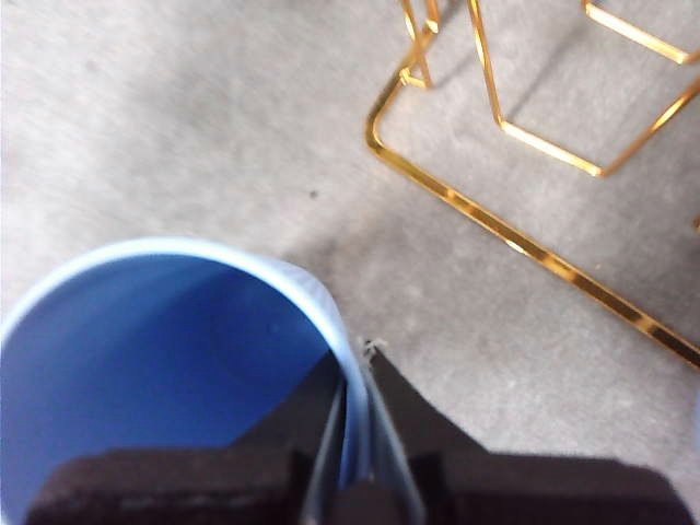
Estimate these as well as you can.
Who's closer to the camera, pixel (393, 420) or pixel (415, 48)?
pixel (393, 420)

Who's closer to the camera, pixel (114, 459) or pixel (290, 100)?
pixel (114, 459)

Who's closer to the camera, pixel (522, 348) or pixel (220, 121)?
pixel (522, 348)

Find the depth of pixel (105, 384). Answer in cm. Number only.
14.5

